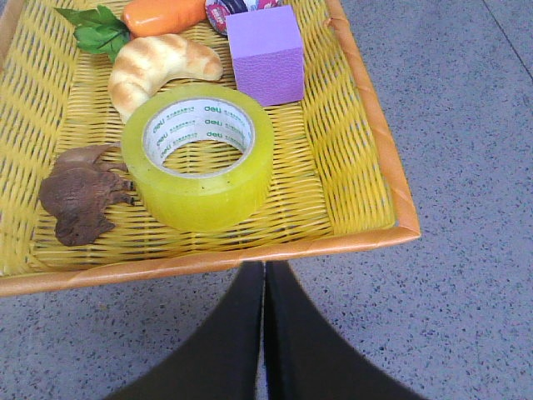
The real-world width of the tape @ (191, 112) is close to 10 centimetres.
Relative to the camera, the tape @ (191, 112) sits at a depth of 33 centimetres.
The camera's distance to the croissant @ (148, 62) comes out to 36 centimetres.
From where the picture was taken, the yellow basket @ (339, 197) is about 31 centimetres away.
